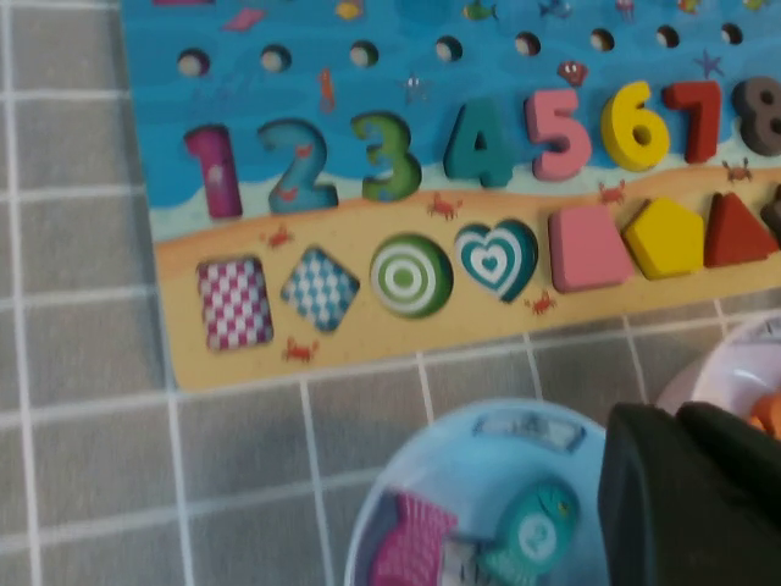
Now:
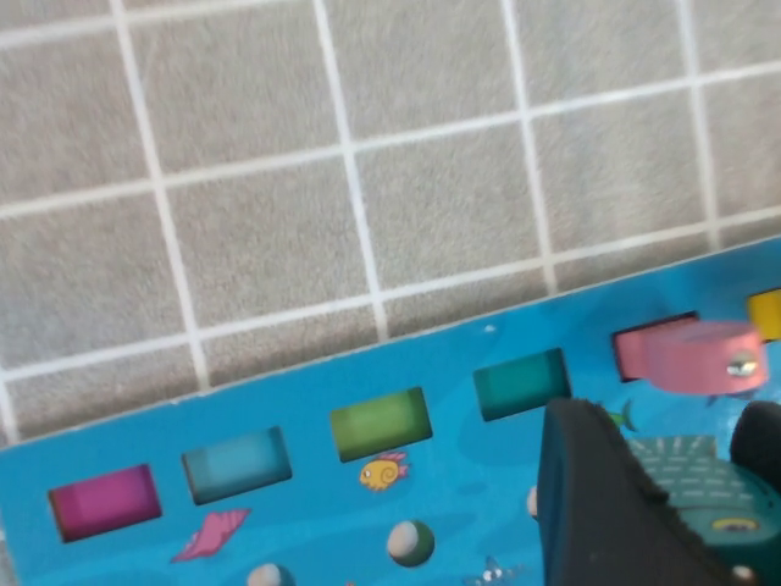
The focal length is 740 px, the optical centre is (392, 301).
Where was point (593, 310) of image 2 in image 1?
out of view
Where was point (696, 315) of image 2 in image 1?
out of view
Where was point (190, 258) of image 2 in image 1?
out of view
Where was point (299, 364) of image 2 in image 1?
out of view
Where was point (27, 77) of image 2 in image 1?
out of view
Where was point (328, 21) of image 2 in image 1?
out of view
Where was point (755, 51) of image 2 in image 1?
out of view
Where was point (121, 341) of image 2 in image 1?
out of view
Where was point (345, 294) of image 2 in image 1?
out of view
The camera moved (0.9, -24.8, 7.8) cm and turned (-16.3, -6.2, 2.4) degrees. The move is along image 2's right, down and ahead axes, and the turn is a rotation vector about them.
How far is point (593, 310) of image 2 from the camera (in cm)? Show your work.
In image 1: out of view, so can't triangulate
Estimated depth ≈ 19.6 cm
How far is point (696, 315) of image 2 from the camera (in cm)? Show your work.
In image 1: out of view, so can't triangulate
Estimated depth ≈ 20.0 cm
